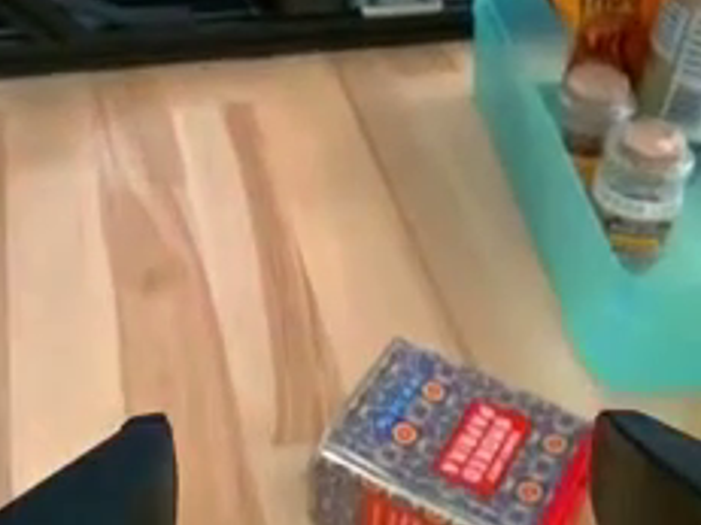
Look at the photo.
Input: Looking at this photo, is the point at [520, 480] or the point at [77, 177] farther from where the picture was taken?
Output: the point at [77, 177]
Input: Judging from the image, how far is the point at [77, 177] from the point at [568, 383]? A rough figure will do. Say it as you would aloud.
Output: two hundred fifty-six millimetres
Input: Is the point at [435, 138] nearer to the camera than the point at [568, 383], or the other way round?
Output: the point at [568, 383]
